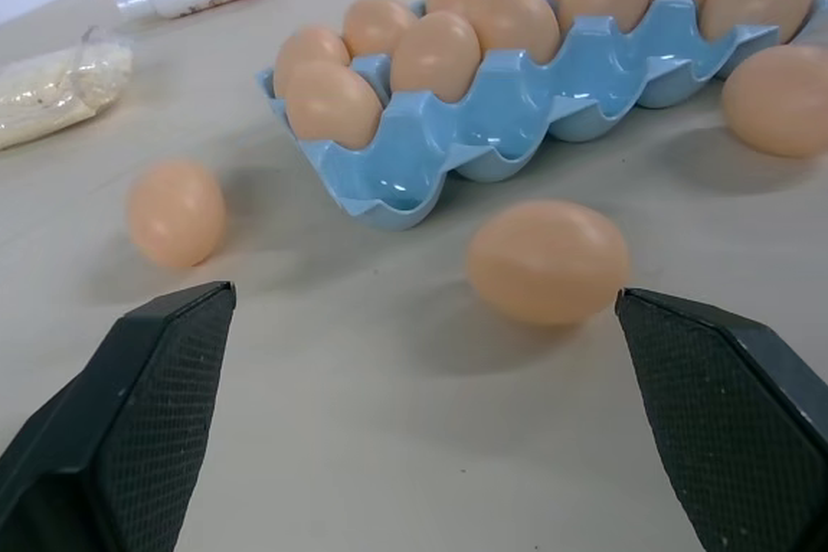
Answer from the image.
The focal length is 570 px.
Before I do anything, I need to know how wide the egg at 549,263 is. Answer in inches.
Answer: 1.9 in
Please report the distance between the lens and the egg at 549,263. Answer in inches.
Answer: 6.3 in
